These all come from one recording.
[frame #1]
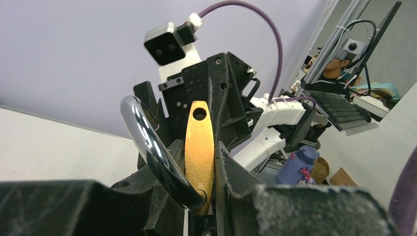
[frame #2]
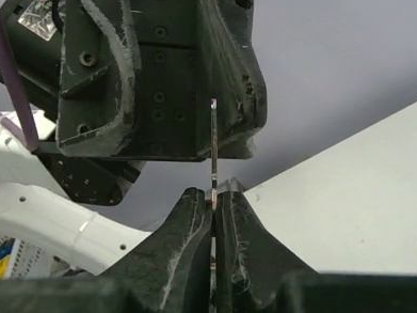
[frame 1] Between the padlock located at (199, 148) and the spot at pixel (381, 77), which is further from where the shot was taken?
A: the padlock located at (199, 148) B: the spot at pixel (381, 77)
B
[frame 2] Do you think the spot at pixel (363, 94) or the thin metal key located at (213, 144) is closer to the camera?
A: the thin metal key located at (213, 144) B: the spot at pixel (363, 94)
A
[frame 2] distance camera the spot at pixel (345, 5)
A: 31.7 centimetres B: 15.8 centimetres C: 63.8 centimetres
C
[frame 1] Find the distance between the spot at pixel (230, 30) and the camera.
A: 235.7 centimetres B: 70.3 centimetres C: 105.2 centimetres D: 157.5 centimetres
B
